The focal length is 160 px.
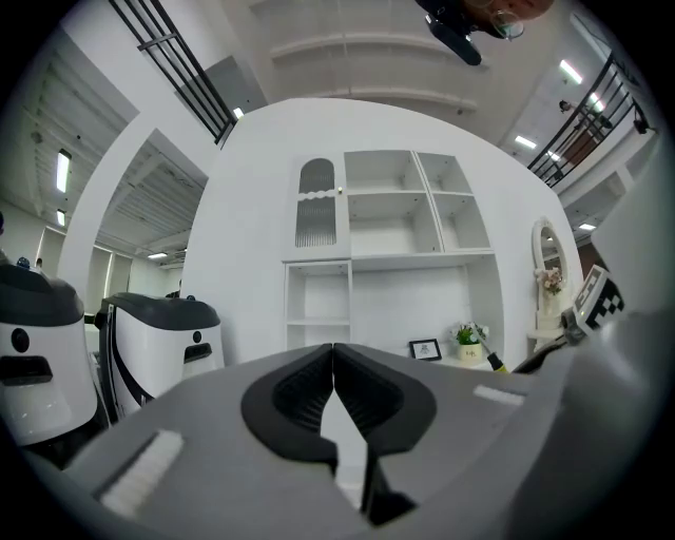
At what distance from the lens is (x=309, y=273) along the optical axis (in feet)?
2.73

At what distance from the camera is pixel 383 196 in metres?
0.72

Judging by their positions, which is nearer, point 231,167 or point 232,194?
point 232,194

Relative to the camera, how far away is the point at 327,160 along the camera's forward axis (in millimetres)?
768

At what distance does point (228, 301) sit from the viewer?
3.125 feet

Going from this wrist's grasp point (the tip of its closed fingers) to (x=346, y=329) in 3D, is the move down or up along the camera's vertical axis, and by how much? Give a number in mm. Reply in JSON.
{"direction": "down", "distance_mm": 280}

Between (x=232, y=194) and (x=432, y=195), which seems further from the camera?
(x=232, y=194)

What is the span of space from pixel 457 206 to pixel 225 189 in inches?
70.54

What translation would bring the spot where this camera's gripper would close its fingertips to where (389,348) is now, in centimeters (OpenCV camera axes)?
(28.6, 37.3, 64.6)

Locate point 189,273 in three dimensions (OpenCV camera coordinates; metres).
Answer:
(-1.210, 0.054, 1.069)

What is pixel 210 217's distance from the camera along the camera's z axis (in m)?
1.16

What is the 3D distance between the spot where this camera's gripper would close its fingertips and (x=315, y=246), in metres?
0.57

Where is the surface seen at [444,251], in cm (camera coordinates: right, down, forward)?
(46.7, -6.6, 59.0)

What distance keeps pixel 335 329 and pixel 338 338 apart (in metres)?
0.05

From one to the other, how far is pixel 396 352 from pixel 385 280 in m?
0.40

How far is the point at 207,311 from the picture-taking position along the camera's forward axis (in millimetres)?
656

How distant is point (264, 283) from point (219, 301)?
15.40 inches

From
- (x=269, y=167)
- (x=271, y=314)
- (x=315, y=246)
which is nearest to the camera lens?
(x=315, y=246)

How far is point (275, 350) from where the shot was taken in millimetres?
840

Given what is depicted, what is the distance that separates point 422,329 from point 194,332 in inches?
43.45

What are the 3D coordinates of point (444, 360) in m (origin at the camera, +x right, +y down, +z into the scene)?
(0.542, 0.455, 0.620)

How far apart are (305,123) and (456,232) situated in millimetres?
1676

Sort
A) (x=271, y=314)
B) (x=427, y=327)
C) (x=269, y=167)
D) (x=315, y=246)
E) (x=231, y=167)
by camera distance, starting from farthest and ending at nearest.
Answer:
(x=231, y=167) > (x=269, y=167) > (x=271, y=314) > (x=427, y=327) > (x=315, y=246)

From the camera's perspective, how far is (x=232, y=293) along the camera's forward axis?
0.96 meters

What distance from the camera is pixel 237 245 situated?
1029mm

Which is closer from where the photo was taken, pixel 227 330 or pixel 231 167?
pixel 227 330

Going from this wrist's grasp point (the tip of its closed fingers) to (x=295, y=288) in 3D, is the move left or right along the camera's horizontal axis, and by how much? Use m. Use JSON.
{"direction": "left", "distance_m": 0.186}
